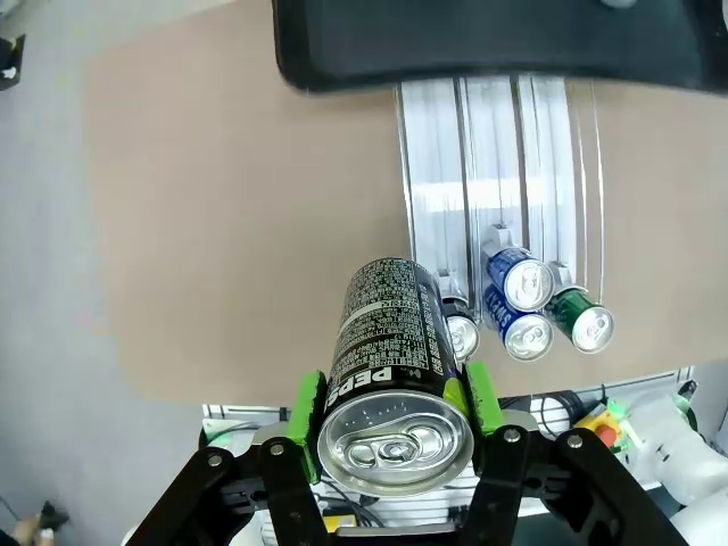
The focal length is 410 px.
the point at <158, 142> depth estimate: 52 centimeters
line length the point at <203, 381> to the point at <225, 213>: 27 centimeters
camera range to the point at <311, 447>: 12 centimeters
